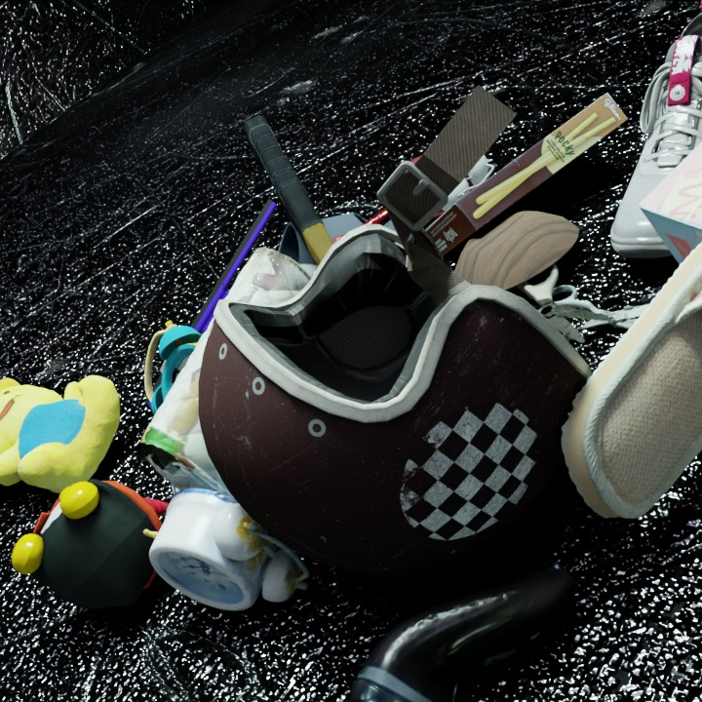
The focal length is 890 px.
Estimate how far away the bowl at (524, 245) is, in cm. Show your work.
Opposite edges: (465, 280), (567, 219)
True span parallel to the image plane ≈ 10.7 cm
Apparent span = √((567 − 465)² + (280 − 219)²) = 119 px
Distance from the camera = focal length × true span ÷ apparent span = 890 × 10.7 ÷ 119 = 80.0 cm
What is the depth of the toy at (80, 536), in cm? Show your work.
Opposite edges: (15, 544), (151, 544)
True span parallel to the image plane ≈ 10.7 cm
Apparent span = 151 − 15 = 136 px
Distance from the camera = focal length × true span ÷ apparent span = 890 × 10.7 ÷ 136 = 70.0 cm
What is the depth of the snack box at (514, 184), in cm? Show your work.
Opposite edges: (430, 239), (616, 102)
True span parallel to the image plane ≈ 22.3 cm
Apparent span = √((616 − 430)² + (239 − 102)²) = 231 px
Distance from the camera = focal length × true span ÷ apparent span = 890 × 22.3 ÷ 231 = 85.9 cm
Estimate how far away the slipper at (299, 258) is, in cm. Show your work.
Opposite edges: (197, 328), (367, 228)
True span parallel to the image plane ≈ 20.8 cm
Apparent span = √((367 − 197)² + (328 − 228)²) = 197 px
Distance from the camera = focal length × true span ÷ apparent span = 890 × 20.8 ÷ 197 = 94.0 cm
